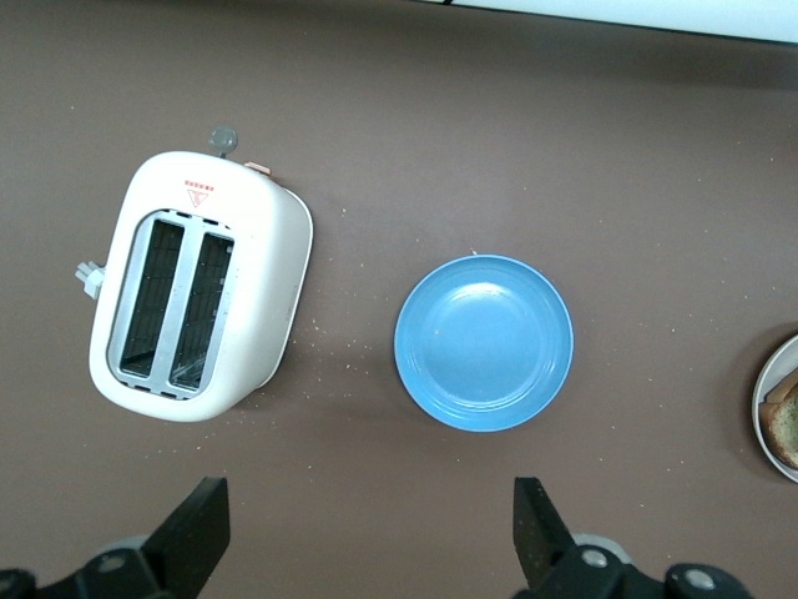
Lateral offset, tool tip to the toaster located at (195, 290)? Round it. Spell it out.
left by sixteen centimetres
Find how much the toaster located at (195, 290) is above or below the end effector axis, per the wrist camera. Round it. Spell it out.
up by five centimetres
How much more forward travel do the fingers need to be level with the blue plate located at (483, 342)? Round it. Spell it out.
thirty-nine centimetres
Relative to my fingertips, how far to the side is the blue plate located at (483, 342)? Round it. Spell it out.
right by ten centimetres
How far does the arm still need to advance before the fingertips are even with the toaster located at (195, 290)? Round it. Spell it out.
twenty-four centimetres
